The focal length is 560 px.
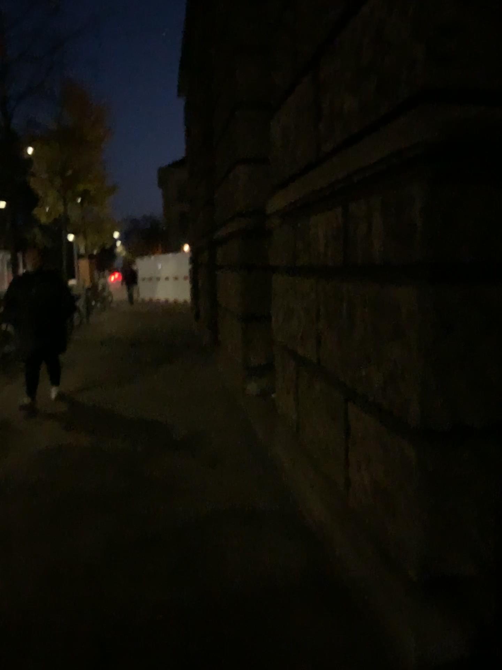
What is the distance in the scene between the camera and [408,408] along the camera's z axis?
5.81 feet

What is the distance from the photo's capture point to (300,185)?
8.99 ft

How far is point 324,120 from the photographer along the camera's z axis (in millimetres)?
2518

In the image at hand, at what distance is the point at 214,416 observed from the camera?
4.93 m

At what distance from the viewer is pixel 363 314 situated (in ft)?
7.20

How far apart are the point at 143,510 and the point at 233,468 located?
757 mm

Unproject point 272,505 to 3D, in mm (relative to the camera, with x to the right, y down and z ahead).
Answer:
(123, 989, 3127)

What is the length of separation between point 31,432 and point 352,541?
328 cm

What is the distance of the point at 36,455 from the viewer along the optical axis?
13.5 feet

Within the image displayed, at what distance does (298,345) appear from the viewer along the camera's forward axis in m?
3.24

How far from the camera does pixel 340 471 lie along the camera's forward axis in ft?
8.30

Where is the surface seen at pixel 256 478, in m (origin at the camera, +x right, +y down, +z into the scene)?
(0.04, 0.95, 3.51)

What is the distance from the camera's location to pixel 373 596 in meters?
2.08

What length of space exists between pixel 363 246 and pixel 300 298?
3.33 feet

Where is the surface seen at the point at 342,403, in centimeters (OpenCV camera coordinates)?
(40, 33, 245)
